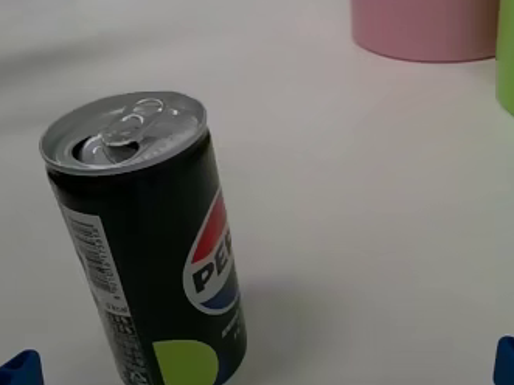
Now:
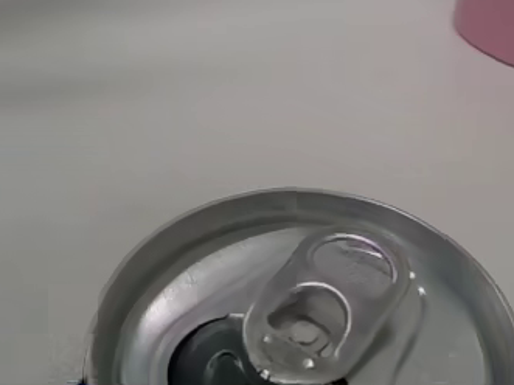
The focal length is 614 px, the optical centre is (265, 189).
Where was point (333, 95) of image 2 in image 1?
[253, 94]
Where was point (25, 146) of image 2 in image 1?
[34, 152]
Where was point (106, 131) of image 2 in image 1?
hidden
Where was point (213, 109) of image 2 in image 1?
hidden
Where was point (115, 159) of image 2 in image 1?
hidden
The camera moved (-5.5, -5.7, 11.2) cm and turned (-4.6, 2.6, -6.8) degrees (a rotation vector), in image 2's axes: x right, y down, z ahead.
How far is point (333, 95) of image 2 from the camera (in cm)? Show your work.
Same point in image 1: (253, 94)
Lens distortion: small
Corrected for the turn = (253, 94) rotated by (4.6, -2.6, 6.8) degrees = (239, 40)
Shift in x = 239 − 333 = -94 px
Pixels from centre = 239 − 265 = -26 px
Depth = (focal length × move right − pixels from centre × move ahead) / shift = (614 × (-5.5) − (-26) × 11.2) / (-94) = (-3377 − (-291.2)) / (-94) = -3085.8 / (-94) = 32.8 cm
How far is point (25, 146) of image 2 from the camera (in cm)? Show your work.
Same point in image 1: (34, 152)
Lens distortion: small
Corrected for the turn = (34, 152) rotated by (4.6, -2.6, 6.8) degrees = (8, 71)
Shift in y = 71 − 146 = -75 px
Pixels from centre = 71 − 189 = -118 px
Depth = (focal length × move down − pixels from centre × move ahead) / shift = (614 × (-5.7) − (-118) × 11.2) / (-75) = (-3499.8 − (-1321.6)) / (-75) = -2178.2 / (-75) = 29.0 cm
